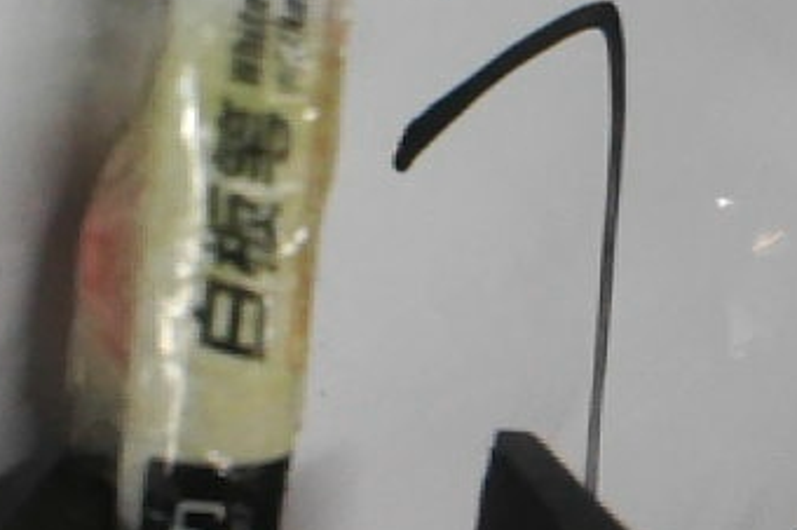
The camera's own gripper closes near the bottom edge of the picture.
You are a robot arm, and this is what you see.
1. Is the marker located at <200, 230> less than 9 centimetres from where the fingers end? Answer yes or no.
Yes.
